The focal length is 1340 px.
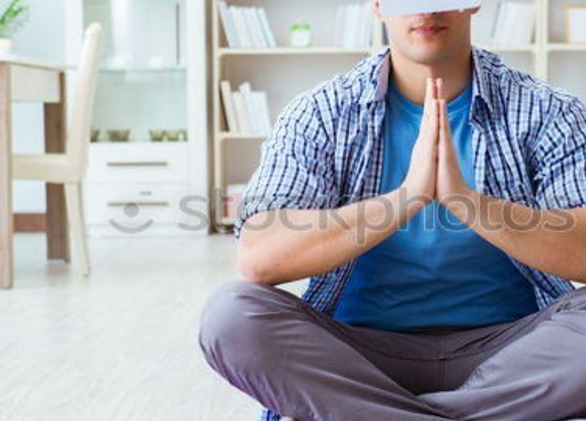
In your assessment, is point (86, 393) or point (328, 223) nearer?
point (328, 223)

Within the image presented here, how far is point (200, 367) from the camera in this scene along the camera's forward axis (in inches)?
113

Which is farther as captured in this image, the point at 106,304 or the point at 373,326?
the point at 106,304

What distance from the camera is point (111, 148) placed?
6356 millimetres

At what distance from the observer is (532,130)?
1.94 metres

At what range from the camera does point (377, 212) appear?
1.78 metres

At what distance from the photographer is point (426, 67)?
1.97 metres

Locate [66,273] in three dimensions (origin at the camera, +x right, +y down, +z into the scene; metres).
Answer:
(-0.80, 0.22, 4.74)

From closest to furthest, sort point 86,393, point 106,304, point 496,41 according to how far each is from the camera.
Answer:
point 86,393
point 106,304
point 496,41

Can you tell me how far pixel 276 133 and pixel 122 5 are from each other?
15.0ft

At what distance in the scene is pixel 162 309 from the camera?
3798mm

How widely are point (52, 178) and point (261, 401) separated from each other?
2953 mm

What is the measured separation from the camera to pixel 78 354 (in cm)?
304

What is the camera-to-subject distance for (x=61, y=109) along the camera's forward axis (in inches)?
203

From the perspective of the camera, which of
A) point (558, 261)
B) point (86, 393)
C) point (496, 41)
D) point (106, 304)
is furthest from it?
point (496, 41)

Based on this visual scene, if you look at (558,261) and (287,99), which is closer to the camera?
(558,261)

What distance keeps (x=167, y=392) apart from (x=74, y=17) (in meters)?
4.04

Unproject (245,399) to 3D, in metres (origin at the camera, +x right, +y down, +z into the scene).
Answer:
(-0.09, 0.35, 2.50)

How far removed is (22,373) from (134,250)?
2853 mm

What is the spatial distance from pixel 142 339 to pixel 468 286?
1429 mm

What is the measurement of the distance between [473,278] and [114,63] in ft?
15.2

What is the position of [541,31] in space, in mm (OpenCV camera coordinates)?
(1167, -838, 6250)

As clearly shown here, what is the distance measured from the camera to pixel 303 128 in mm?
1948
